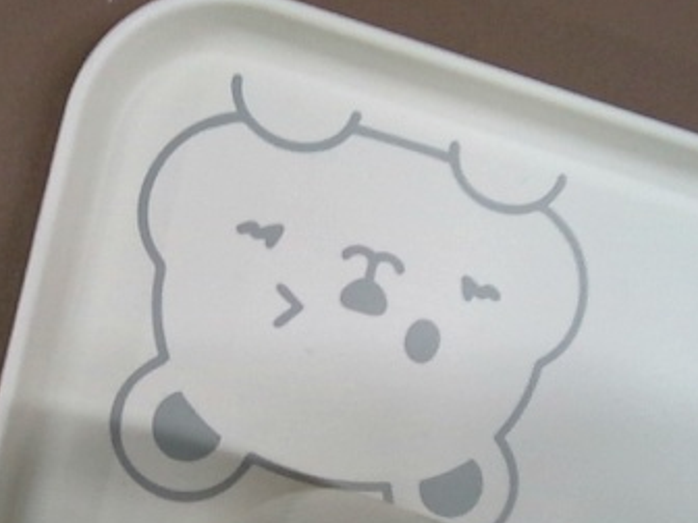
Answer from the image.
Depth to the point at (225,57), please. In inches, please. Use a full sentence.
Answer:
Along the camera's viewing axis, the point at (225,57) is 6.7 inches out.
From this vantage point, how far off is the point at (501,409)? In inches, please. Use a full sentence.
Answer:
In this image, the depth of the point at (501,409) is roughly 7.4 inches.
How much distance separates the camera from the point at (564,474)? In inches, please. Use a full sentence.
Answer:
The distance between the camera and the point at (564,474) comes out to 7.5 inches.
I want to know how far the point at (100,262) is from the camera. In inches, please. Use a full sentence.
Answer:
The picture puts the point at (100,262) at a depth of 6.4 inches.
